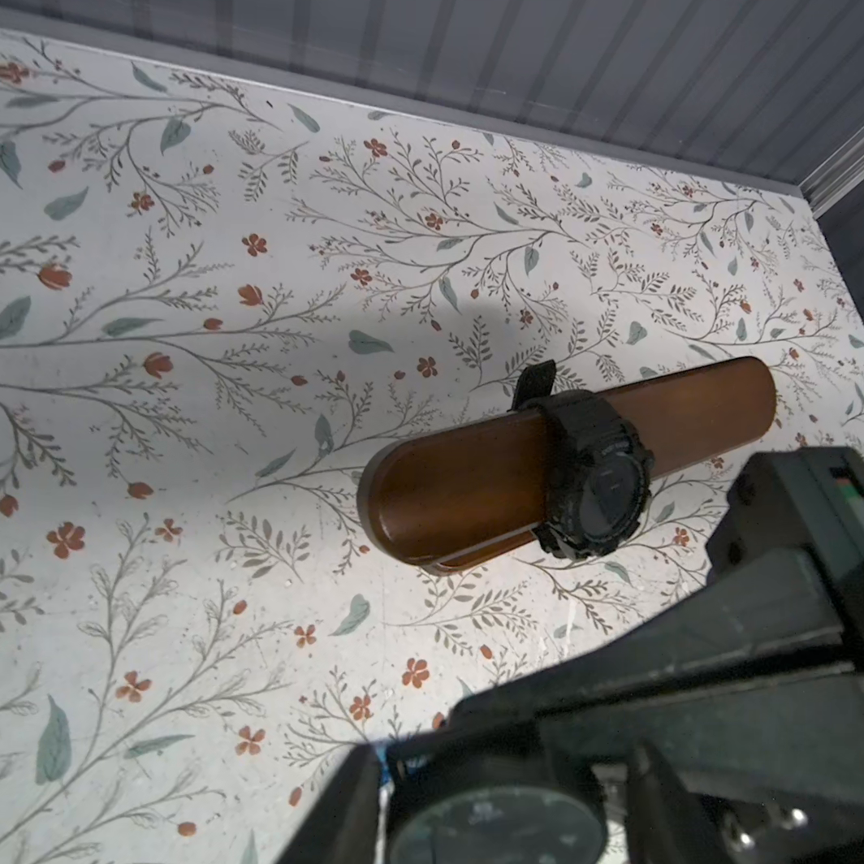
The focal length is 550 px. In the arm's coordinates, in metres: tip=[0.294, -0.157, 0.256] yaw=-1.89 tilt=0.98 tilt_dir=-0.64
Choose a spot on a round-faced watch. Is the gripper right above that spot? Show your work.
Round-faced watch: at (494, 844)
Spot straight below the gripper: (493, 770)
Gap right in the picture ≈ -0.001 m
Gap up in the picture ≈ -0.011 m
Picture right, in the arm's axes = (cos(yaw), sin(yaw)) = (cos(-1.89), sin(-1.89)) = (-0.314, -0.949)
Picture up, in the arm's axes = (-sin(yaw), cos(yaw)) = (0.949, -0.314)
Move = gap right × picture right + gap up × picture up = -0.001 × (-0.314, -0.949) + (-0.011) × (0.949, -0.314) = (-0.010, 0.004) m
Goal = tip + move = (0.294, -0.157) + (-0.010, 0.004) = (0.284, -0.153) m
Length of the move = √((-0.010)² + 0.004²) = 0.011 m
Lined up (within 0.02 m)? 0.011 < 0.02, so yes
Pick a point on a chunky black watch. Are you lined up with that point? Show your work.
Chunky black watch: at (599, 490)
Spot straight below the gripper: (493, 770)
Gap right in the picture ≈ 0.080 m
Gap up in the picture ≈ 0.089 m
Picture right, in the arm's axes = (cos(yaw), sin(yaw)) = (cos(-1.89), sin(-1.89)) = (-0.314, -0.949)
Picture up, in the arm's axes = (-sin(yaw), cos(yaw)) = (0.949, -0.314)
Move = gap right × picture right + gap up × picture up = 0.080 × (-0.314, -0.949) + 0.089 × (0.949, -0.314) = (0.059, -0.104) m
Goal = tip + move = (0.294, -0.157) + (0.059, -0.104) = (0.353, -0.261) m
Length of the move = √(0.059² + (-0.104)²) = 0.120 m
Lined up (within 0.02 m)? 0.120 ≥ 0.02, so no
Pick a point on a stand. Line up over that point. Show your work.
Stand: at (475, 490)
Spot straight below the gripper: (493, 770)
Gap right in the picture ≈ 0.030 m (measured parallel to the ground, though from here the point appears left of the landing spot)
Gap up in the picture ≈ 0.084 m
Picture right, in the arm's axes = (cos(yaw), sin(yaw)) = (cos(-1.89), sin(-1.89)) = (-0.314, -0.949)
Picture up, in the arm's axes = (-sin(yaw), cos(yaw)) = (0.949, -0.314)
Move = gap right × picture right + gap up × picture up = 0.030 × (-0.314, -0.949) + 0.084 × (0.949, -0.314) = (0.070, -0.055) m
Goal = tip + move = (0.294, -0.157) + (0.070, -0.055) = (0.364, -0.212) m
Length of the move = √(0.070² + (-0.055)²) = 0.089 m
Lined up to begin with (within 0.02 m)? 0.089 ≥ 0.02, so no
